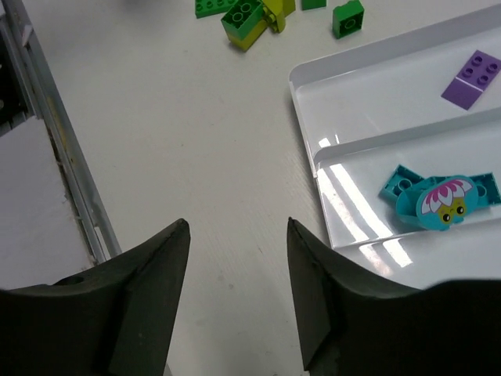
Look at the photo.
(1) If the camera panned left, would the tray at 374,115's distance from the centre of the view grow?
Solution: yes
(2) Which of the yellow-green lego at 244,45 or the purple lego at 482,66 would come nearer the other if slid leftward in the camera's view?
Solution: the purple lego
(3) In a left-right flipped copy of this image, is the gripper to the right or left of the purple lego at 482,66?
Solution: right
